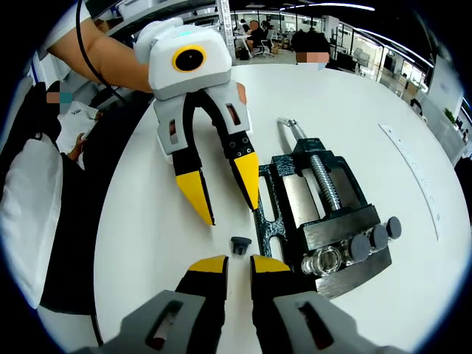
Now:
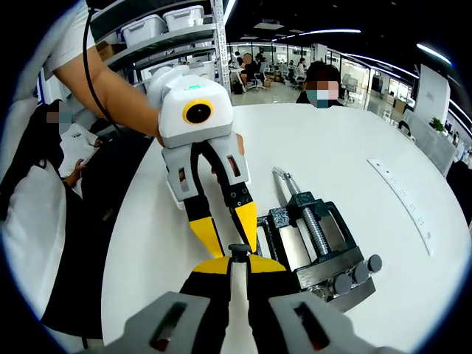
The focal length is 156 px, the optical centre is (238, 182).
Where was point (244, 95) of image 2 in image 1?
[250, 61]
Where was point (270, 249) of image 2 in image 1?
[272, 201]
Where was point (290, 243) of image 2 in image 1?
[296, 193]
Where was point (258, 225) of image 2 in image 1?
[259, 175]
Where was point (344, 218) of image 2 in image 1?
[356, 177]
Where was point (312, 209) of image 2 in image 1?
[321, 158]
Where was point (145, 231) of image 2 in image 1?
[138, 187]
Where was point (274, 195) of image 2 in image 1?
[278, 144]
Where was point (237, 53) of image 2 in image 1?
[242, 21]
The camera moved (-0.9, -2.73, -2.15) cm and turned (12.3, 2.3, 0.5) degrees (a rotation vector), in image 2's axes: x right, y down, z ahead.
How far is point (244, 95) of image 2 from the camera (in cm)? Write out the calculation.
In image 1: (250, 61)
Lens distortion: too large to triangulate
Estimated depth ≈ 333.9 cm
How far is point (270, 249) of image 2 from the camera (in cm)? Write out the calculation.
In image 1: (272, 201)
Lens distortion: too large to triangulate
Estimated depth ≈ 17.7 cm
